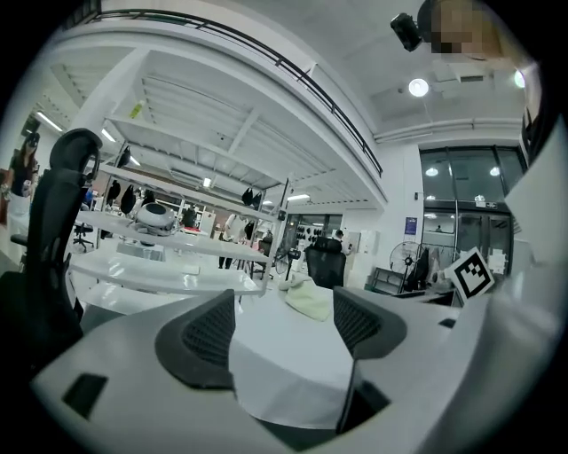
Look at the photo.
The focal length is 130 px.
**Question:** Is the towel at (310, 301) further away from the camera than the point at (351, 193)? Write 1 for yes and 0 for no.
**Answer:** 0

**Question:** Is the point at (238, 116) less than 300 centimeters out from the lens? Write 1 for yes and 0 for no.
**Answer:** 1

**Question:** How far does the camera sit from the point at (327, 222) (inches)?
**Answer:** Around 192.2 inches.

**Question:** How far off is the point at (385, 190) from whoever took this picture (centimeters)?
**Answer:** I'd say 300.5 centimeters.

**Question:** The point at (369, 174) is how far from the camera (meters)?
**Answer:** Somewhere near 2.343 meters.

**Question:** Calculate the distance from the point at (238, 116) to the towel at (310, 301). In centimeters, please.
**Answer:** About 237.0 centimeters.

